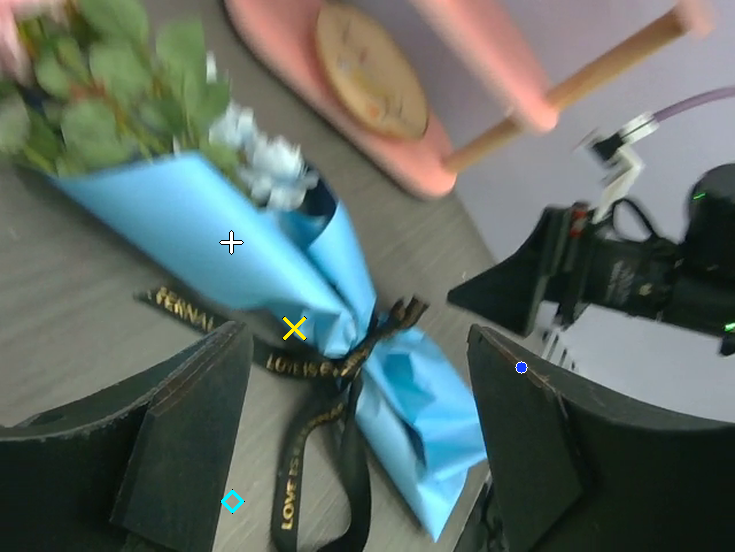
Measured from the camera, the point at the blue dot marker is 10.2 centimeters away.
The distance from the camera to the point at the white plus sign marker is 29.8 centimeters.
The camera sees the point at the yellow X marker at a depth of 36.9 centimeters.
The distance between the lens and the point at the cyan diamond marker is 32.2 centimeters.
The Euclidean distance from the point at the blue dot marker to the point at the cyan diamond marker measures 29.3 centimeters.
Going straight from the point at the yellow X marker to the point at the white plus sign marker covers 10.1 centimeters.
